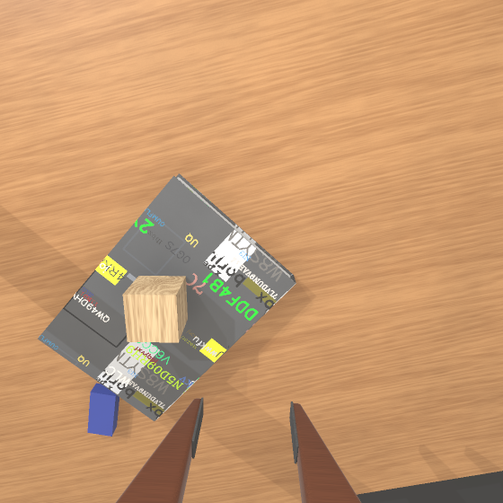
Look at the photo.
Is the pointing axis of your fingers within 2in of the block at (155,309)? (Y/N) N
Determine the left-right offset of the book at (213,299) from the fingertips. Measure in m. left: 0.030
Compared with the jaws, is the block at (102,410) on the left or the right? left
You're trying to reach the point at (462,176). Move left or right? right
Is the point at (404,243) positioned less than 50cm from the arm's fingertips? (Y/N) Y
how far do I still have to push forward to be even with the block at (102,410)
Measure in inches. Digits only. 5.5
